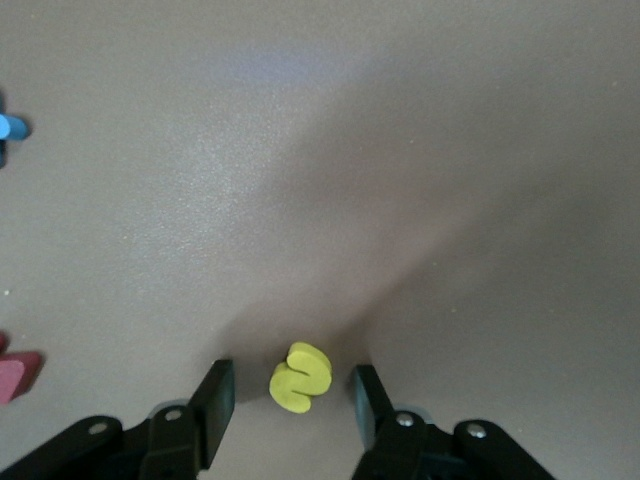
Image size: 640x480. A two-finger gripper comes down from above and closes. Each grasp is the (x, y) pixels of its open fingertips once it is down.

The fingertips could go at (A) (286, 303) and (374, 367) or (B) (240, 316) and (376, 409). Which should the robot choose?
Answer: B

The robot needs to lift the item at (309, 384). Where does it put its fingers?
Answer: [[257, 343], [345, 403]]

